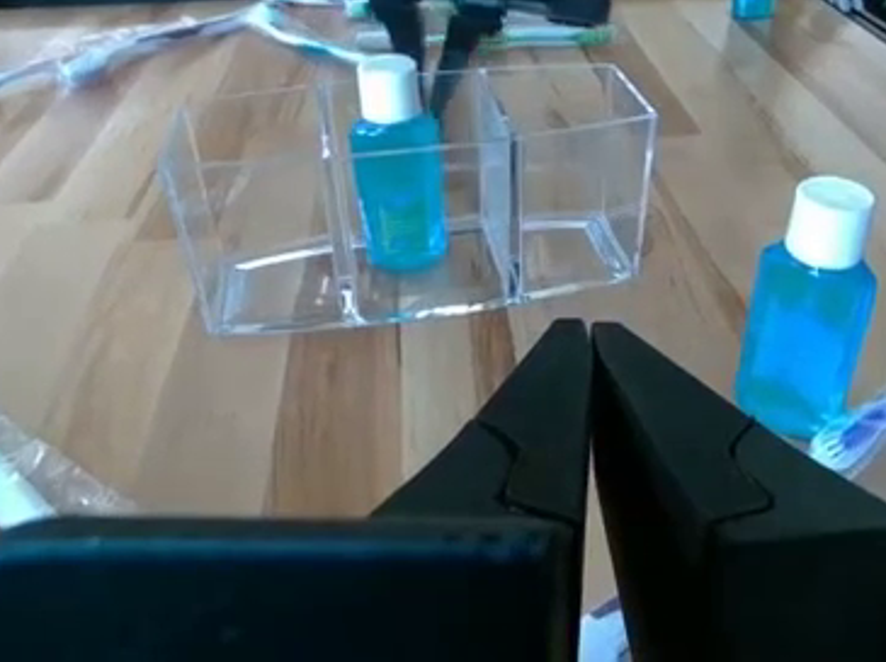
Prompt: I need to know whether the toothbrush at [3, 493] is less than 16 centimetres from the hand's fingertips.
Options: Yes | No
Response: No

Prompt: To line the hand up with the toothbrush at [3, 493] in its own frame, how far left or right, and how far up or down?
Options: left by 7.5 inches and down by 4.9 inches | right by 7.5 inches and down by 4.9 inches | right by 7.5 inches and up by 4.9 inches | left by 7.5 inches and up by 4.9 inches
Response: left by 7.5 inches and down by 4.9 inches

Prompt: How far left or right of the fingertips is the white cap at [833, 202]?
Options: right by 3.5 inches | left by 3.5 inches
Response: right by 3.5 inches

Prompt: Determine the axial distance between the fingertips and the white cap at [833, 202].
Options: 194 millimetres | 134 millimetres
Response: 134 millimetres

